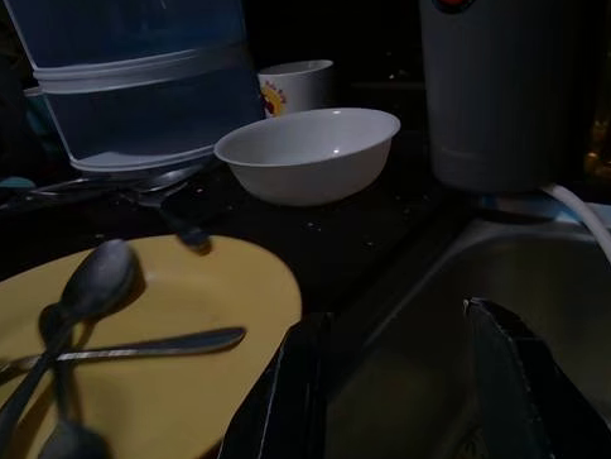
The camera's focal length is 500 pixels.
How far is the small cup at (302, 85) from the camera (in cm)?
53.6
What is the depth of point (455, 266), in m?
0.38
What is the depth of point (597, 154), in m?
0.39
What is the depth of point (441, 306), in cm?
37.0
